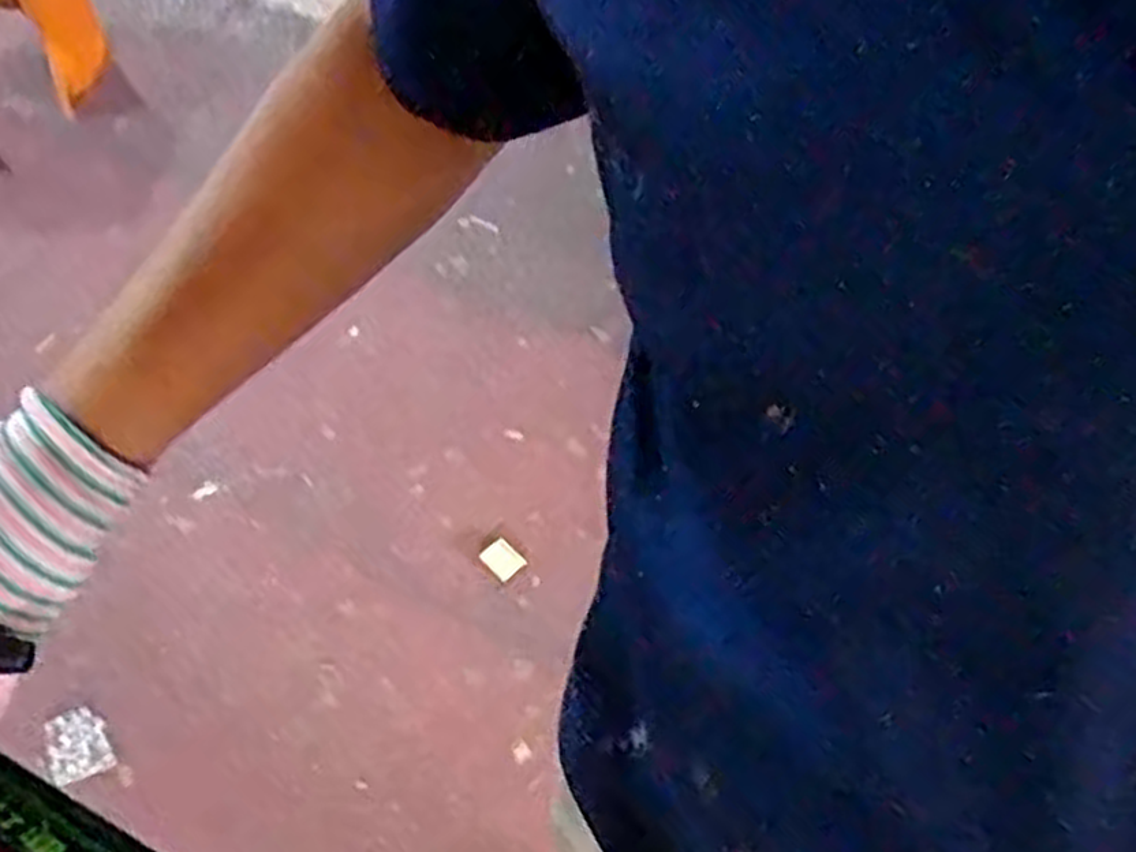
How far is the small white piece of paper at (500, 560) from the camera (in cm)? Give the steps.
Opposite edges: (488, 544), (517, 573)
Real size ≈ 6.6 cm
Apparent size = √((517 - 488)² + (573 - 544)²) = 41 px
Focal length ≈ 1010 px
Depth = focal length · real size / apparent size = 1010 · 6.6 / 41 = 162.6 cm
